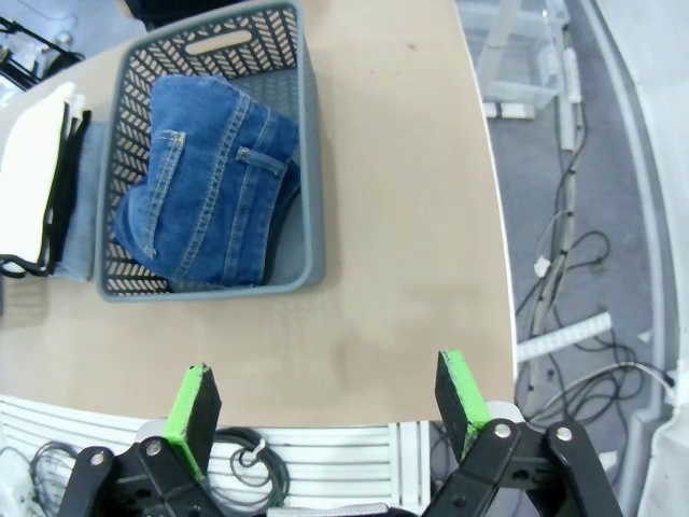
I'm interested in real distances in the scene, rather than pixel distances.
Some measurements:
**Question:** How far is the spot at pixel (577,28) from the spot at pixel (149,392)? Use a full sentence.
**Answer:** The spot at pixel (577,28) and the spot at pixel (149,392) are 2.020 m apart.

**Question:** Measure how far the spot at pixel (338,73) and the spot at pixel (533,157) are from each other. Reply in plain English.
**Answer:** Straight-line distance, the spot at pixel (338,73) to the spot at pixel (533,157): 1.106 m.

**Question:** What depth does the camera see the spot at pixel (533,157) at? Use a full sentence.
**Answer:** Judging by eye, the spot at pixel (533,157) is 1.292 m from the camera.

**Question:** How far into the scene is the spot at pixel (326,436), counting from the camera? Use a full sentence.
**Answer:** Relative to the camera, the spot at pixel (326,436) sits at a depth of 0.556 m.

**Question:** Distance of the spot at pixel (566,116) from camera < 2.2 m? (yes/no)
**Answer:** Yes.

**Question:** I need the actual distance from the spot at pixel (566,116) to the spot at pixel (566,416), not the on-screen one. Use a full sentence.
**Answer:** The estimated distance from the spot at pixel (566,416) to the spot at pixel (566,116) is 1.126 m.

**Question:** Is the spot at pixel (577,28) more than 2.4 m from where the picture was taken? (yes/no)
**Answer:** No.

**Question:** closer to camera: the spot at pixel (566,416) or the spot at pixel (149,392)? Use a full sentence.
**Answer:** Looking at the spot at pixel (566,416) and the spot at pixel (149,392), what sits nearer the lens is the spot at pixel (149,392).

